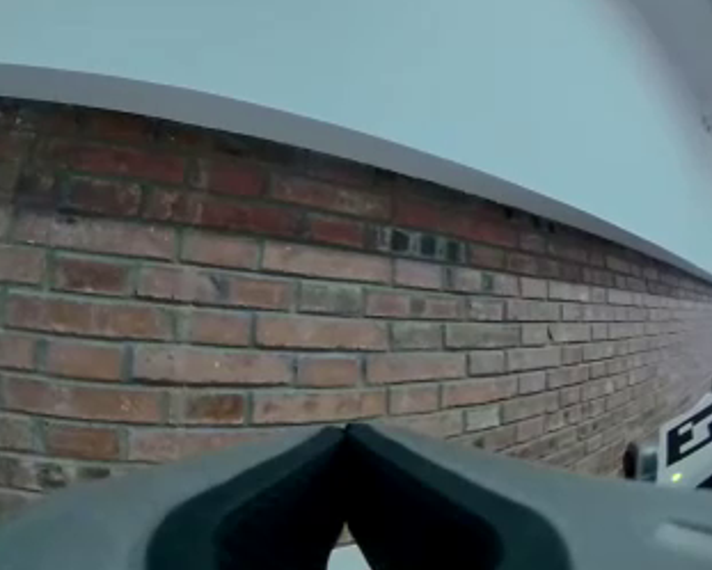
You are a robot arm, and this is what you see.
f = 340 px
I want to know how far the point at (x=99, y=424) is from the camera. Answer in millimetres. 398 millimetres
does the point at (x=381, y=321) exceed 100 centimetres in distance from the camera no
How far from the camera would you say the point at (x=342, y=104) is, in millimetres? 431 millimetres
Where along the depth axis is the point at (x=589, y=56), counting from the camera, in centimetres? 86.8 centimetres
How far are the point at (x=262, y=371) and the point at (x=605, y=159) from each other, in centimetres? 100.9 centimetres
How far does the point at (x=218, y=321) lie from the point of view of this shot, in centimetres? 48.7 centimetres
